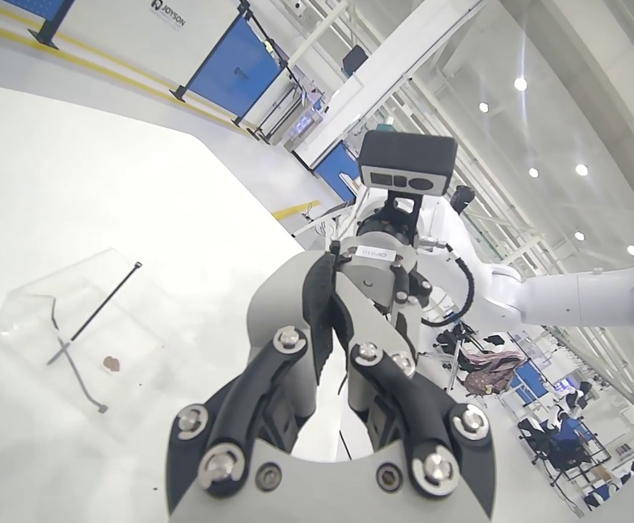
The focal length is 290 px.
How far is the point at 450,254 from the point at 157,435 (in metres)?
0.316

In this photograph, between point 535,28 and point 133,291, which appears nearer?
point 133,291

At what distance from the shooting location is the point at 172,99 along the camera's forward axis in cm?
307.9

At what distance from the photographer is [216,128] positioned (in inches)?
141.87

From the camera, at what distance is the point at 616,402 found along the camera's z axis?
4235mm

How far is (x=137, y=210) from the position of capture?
0.376 metres

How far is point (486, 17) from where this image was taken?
12.321ft

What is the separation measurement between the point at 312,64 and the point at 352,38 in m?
0.800

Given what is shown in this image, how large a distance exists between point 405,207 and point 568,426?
5441 millimetres

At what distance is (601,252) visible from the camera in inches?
184.16

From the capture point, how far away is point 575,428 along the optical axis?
3636mm

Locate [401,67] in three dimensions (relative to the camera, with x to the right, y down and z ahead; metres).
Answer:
(1.110, -2.570, 3.793)

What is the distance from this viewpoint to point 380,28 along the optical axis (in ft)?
14.778

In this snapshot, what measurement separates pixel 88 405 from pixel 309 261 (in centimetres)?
19.7

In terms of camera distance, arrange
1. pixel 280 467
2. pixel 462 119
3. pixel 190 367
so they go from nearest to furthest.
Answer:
pixel 280 467 → pixel 190 367 → pixel 462 119

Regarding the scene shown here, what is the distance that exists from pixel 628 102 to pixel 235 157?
4535mm

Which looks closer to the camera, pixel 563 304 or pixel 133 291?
pixel 133 291

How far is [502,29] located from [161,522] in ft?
17.998

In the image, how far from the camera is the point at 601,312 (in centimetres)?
37.6

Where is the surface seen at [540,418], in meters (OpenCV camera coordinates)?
(3.381, 2.384, 3.954)

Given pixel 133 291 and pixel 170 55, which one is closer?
pixel 133 291

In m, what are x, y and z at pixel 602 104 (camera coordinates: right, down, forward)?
(3.591, -2.001, 3.279)

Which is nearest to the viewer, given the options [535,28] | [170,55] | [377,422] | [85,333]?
[377,422]
